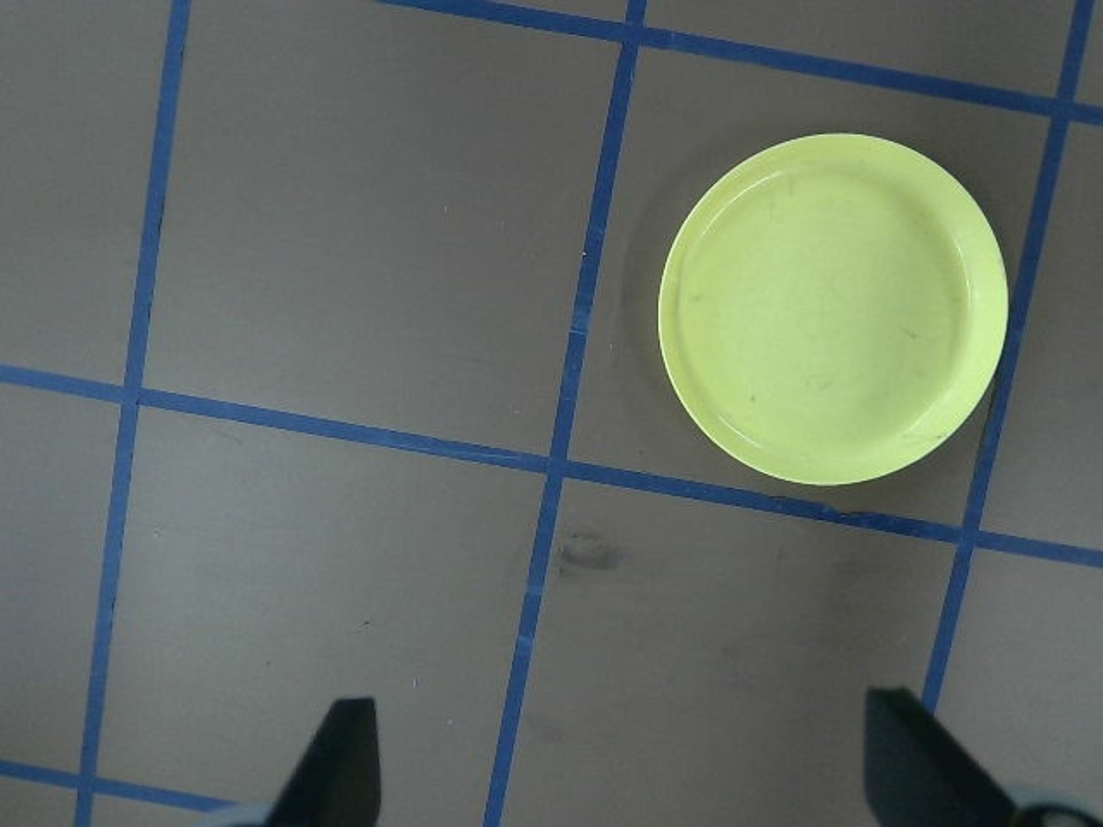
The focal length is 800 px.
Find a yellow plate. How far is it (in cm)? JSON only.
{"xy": [833, 297], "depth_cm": 43.2}
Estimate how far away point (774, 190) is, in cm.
42.5
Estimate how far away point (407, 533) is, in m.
0.452
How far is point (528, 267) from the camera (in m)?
0.435
